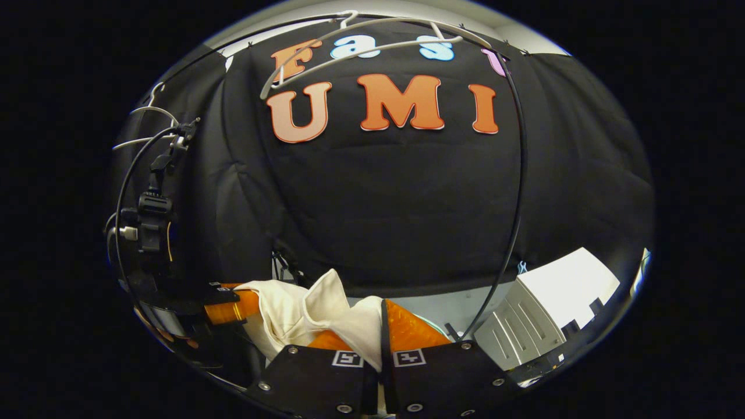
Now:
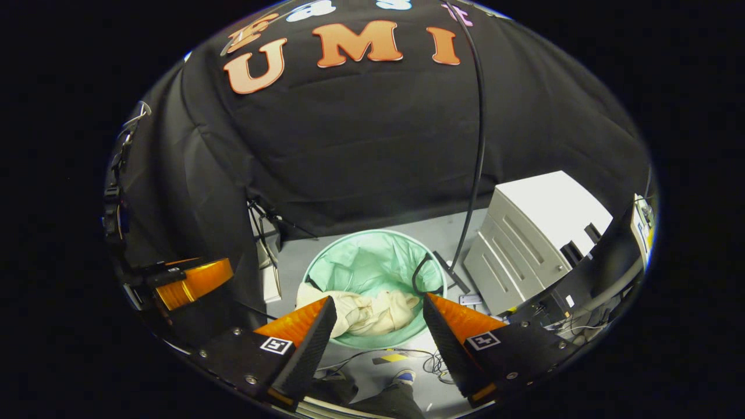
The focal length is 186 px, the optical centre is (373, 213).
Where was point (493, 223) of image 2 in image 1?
[508, 306]
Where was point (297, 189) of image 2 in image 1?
[324, 250]
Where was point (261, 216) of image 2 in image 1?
[283, 267]
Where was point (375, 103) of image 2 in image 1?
[413, 178]
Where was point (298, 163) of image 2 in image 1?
[330, 227]
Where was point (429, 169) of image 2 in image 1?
[455, 245]
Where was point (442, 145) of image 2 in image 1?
[470, 223]
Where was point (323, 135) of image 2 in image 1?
[358, 205]
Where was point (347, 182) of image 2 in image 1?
[374, 251]
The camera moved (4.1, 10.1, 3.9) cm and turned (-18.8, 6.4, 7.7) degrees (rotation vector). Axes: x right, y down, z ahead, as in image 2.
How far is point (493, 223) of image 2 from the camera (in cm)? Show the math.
Same point in image 1: (508, 306)
Lens distortion: too large to triangulate
Estimated depth ≈ 60.9 cm
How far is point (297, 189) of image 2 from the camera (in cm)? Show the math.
Same point in image 1: (324, 250)
Lens distortion: small
With the camera's turn undone = (324, 250) rotated by (18.8, -6.4, -7.7) degrees = (303, 196)
Parallax in y = 196 - 189 = 7 px, too small to triangulate
Estimated depth ≈ 97.2 cm
